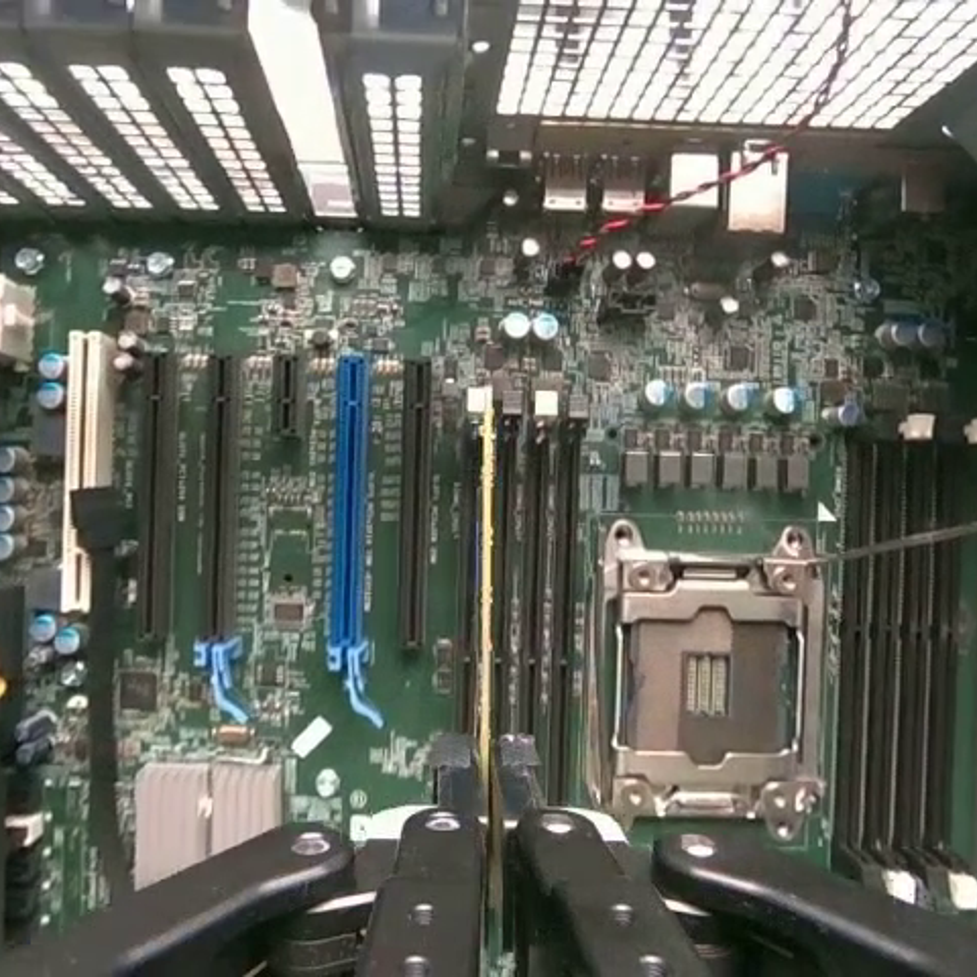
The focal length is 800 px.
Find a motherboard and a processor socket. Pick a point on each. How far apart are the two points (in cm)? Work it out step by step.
Motherboard: at (511, 568), depth ≈ 25.8 cm
Processor socket: at (711, 636), depth ≈ 25.8 cm
Offset in the image plane ≈ 6.8 cm
Depth offset = 25.8 - 25.8 = 0.0 cm
Straight-line distance = √(offset in the image plane² + depth offset²) = √(6.8² + 0.0²) = 6.8 cm
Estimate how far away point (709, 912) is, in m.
0.095
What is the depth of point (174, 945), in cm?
8.2
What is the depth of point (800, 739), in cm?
25.9
